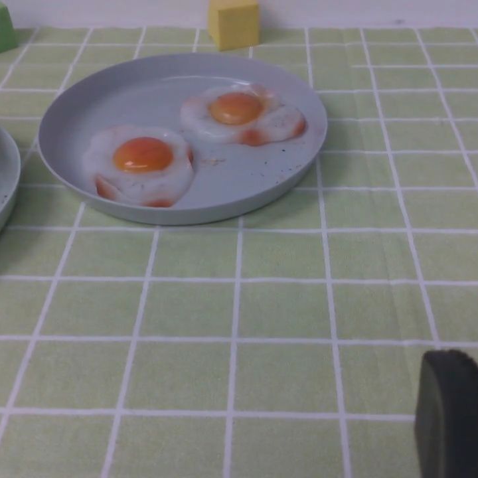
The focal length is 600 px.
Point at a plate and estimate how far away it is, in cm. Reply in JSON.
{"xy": [133, 93], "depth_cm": 44.8}
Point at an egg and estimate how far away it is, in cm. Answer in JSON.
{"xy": [236, 113], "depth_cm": 41.1}
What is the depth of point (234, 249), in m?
0.33
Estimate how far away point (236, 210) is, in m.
0.34
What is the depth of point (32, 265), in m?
0.32
